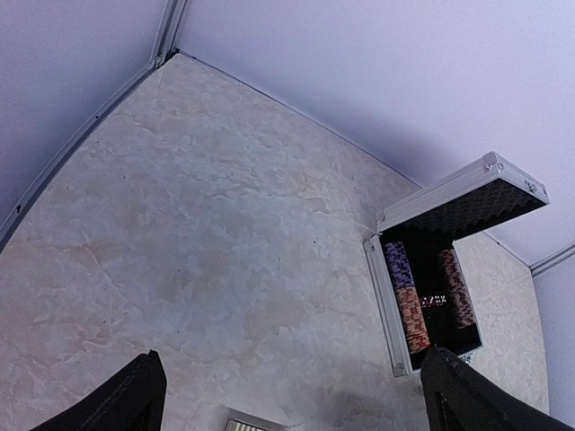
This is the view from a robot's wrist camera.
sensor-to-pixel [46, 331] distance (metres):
0.22
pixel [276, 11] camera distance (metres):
0.43
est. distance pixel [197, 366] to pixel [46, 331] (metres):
0.15
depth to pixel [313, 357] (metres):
0.34
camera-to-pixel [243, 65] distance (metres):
0.52
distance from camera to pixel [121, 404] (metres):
0.07
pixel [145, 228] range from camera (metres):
0.33
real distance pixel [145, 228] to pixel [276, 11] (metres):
0.38
